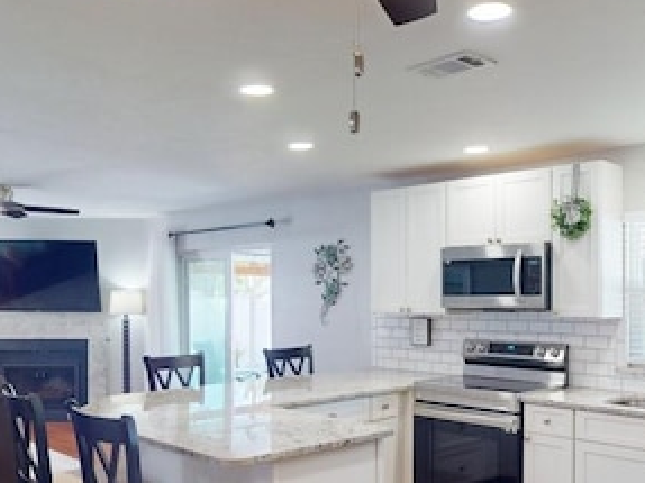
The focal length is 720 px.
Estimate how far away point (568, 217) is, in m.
4.188
